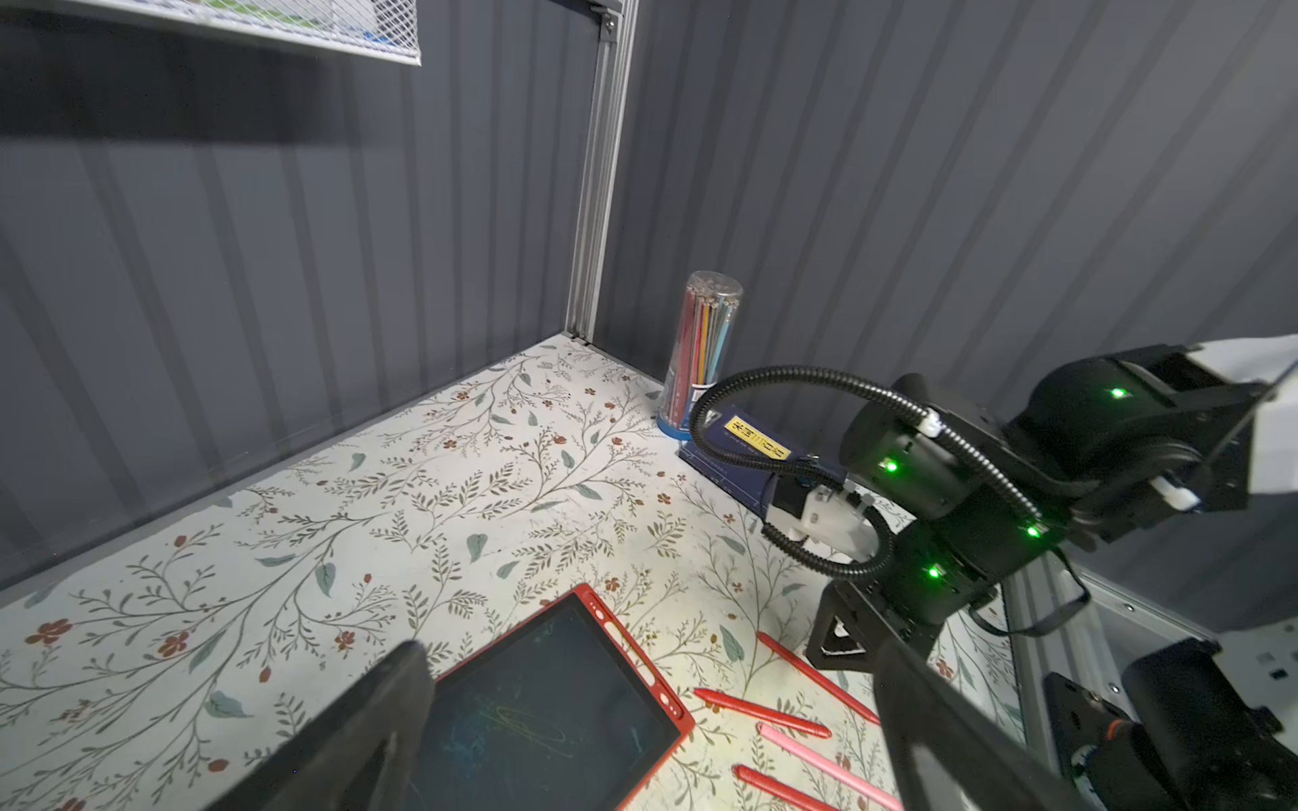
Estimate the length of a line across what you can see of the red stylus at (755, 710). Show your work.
Real size ≈ 11.5 cm
Opposite edges: (693, 691), (831, 734)
Size in the image = √((831 − 693)² + (734 − 691)²) = 145 px
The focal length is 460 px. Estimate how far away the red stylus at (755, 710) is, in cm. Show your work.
Depth = focal length × real size / size in the image = 460 × 11.5 / 145 = 36.5 cm
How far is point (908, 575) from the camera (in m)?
0.302
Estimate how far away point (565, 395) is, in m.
0.651
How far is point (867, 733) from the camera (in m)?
0.371
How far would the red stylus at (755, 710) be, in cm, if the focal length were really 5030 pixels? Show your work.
Depth = focal length × real size / size in the image = 5030 × 11.5 / 145 = 398.9 cm
